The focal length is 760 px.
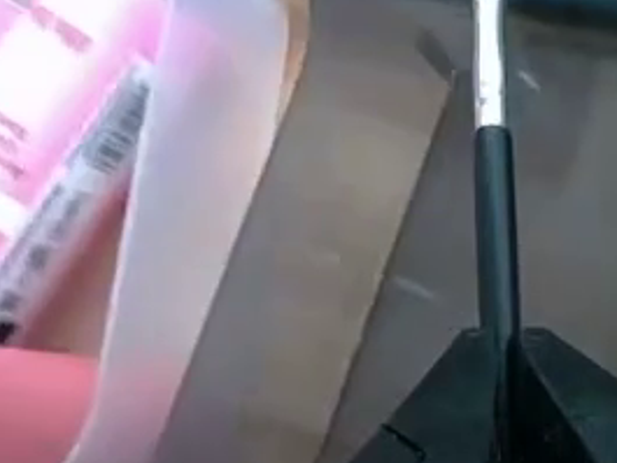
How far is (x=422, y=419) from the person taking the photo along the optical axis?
75 millimetres

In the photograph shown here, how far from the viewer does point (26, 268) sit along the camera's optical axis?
0.743 feet

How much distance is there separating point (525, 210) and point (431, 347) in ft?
0.142

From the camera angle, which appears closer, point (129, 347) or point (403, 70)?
point (129, 347)

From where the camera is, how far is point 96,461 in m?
0.168

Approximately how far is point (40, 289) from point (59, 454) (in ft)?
0.258

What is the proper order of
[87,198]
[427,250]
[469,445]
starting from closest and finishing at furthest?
1. [469,445]
2. [427,250]
3. [87,198]

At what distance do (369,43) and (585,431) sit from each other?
0.177 metres

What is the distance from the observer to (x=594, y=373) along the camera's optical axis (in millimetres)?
84

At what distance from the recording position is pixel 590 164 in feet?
0.607

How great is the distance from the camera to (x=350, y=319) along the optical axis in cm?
20.9

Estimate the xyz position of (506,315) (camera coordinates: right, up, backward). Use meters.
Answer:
(0.028, -0.012, -0.104)

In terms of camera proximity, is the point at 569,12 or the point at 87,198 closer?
the point at 569,12

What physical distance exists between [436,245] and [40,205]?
0.353 feet

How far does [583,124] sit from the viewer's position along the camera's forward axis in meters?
0.188

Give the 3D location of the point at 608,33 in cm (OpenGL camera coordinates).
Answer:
(7.8, 5.2, -18.9)

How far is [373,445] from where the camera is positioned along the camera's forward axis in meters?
0.070

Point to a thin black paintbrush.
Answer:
[490,154]
